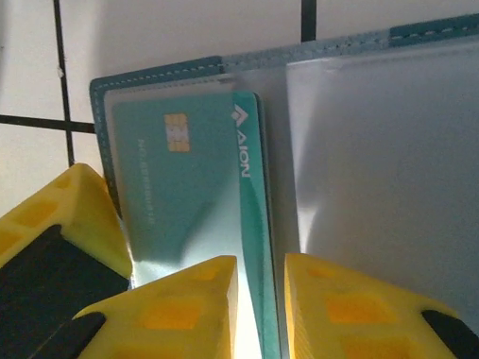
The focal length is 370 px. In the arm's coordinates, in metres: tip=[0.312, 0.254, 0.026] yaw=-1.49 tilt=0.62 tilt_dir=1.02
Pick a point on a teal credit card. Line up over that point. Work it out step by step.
Teal credit card: pixel (177, 188)
Going straight down, the gripper lands at: (273, 262)
Gap right in the image ≈ -0.031 m
Gap up in the image ≈ 0.018 m
Image right, in the arm's axes = (cos(yaw), sin(yaw)) = (cos(-1.49), sin(-1.49)) = (0.081, -0.997)
Image up, in the arm's axes = (-sin(yaw), cos(yaw)) = (0.997, 0.081)
Move = gap right * image right + gap up * image up = -0.031 * (0.081, -0.997) + 0.018 * (0.997, 0.081) = (0.015, 0.032) m
New position = tip + move = (0.312, 0.254) + (0.015, 0.032) = (0.327, 0.286) m
Length of the move = sqrt(0.015^2 + 0.032^2) = 0.035 m
Already lined up (within 0.02 m)? 0.035 >= 0.02, so no
